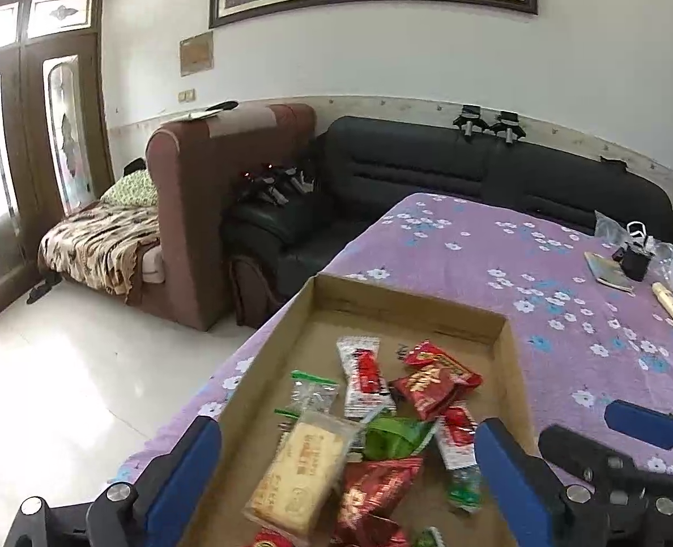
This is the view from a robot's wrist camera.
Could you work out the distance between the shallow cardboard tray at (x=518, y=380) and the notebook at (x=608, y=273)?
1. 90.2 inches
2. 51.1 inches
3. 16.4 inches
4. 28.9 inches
3

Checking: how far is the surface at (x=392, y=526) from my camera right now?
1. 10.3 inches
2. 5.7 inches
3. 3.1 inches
2

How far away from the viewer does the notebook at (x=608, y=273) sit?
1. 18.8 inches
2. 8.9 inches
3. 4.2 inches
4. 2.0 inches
1

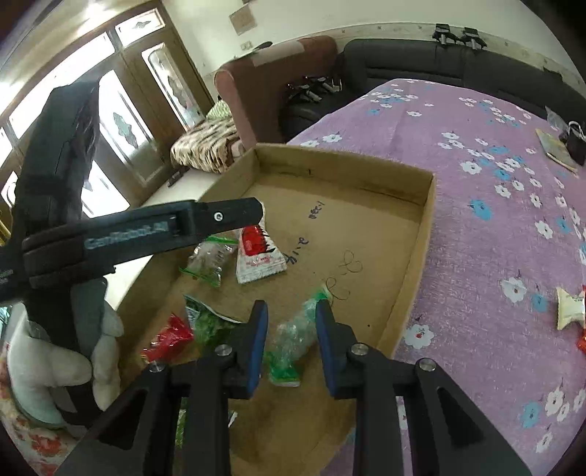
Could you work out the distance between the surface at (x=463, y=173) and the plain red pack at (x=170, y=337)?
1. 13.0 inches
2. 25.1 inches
1

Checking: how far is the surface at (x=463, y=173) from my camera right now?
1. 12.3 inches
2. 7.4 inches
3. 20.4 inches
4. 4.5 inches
2

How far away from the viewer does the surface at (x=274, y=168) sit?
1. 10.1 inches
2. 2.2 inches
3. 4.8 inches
1

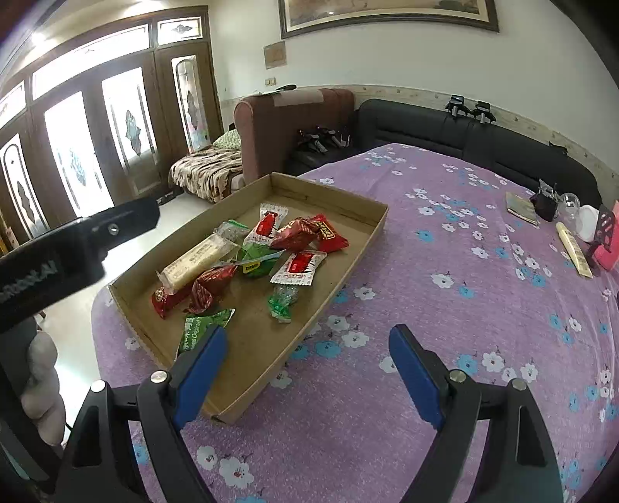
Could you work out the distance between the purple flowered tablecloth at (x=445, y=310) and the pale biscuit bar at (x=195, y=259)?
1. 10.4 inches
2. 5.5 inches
1

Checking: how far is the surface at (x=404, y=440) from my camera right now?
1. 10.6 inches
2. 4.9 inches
2

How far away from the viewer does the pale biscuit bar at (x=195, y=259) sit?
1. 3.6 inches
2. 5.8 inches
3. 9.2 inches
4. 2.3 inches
3

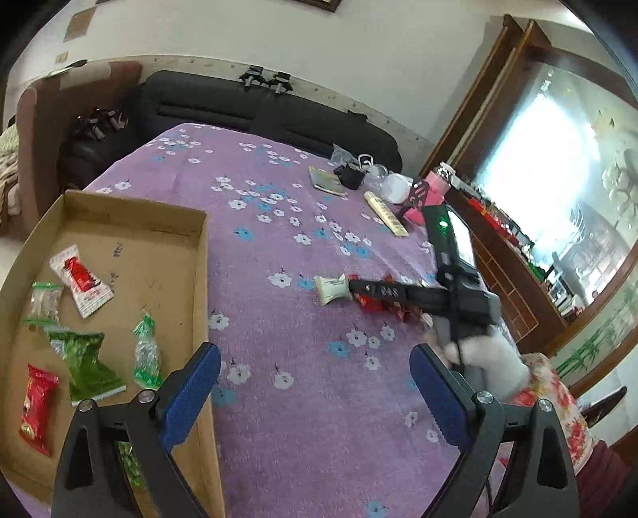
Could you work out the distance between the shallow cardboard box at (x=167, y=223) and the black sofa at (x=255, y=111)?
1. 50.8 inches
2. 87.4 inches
1

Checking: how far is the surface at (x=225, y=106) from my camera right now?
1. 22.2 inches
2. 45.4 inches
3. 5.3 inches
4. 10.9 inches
2

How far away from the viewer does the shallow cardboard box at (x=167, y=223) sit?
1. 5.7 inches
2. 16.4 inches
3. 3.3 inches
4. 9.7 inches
4

